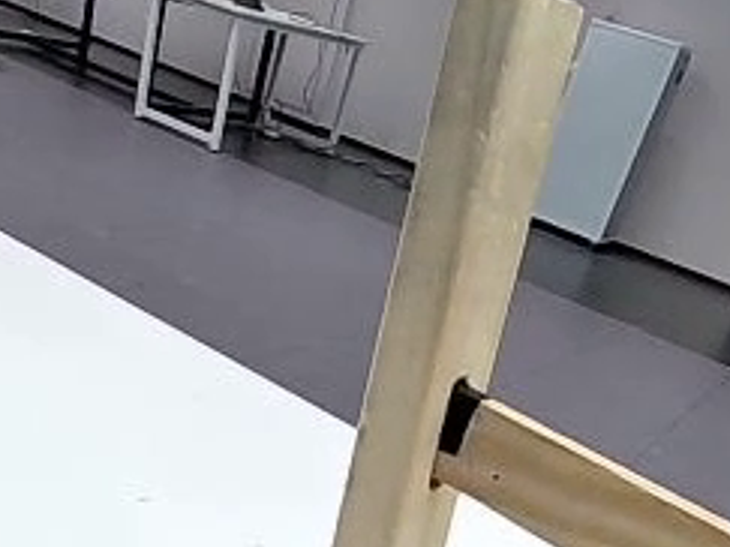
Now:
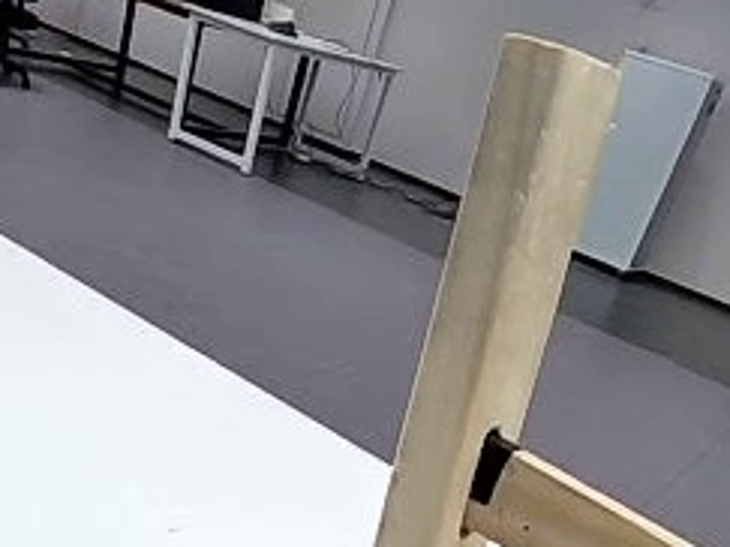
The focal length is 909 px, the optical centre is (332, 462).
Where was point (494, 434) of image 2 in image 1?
[461, 383]
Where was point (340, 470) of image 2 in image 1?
[317, 442]
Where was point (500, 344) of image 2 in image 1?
[465, 289]
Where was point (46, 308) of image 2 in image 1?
[9, 281]
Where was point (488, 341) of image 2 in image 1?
[453, 285]
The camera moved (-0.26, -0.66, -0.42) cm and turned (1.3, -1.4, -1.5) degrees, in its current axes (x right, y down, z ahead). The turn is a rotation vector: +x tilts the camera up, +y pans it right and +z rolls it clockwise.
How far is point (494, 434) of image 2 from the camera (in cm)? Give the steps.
Same point in image 1: (461, 383)
Lens distortion: small
With the camera's turn undone = (461, 383) rotated by (-1.3, 1.4, 1.5) degrees = (485, 407)
Disparity in y = 407 - 434 = -27 px
Pixels from centre = 407 - 462 = -55 px
Depth = (focal length * move down - pixels from centre * move ahead) / disparity = (909 * (-0.66) - (-55) * (-0.42)) / (-27) = (-599.94 - 23.1) / (-27) = -623.04 / (-27) = 23.1 cm
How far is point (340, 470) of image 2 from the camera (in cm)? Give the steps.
Same point in image 1: (317, 442)
Lens distortion: small
With the camera's turn undone = (317, 442) rotated by (-1.3, 1.4, 1.5) degrees = (339, 463)
Disparity in y = 463 - 470 = -7 px, too small to triangulate
Depth ~ 51.0 cm
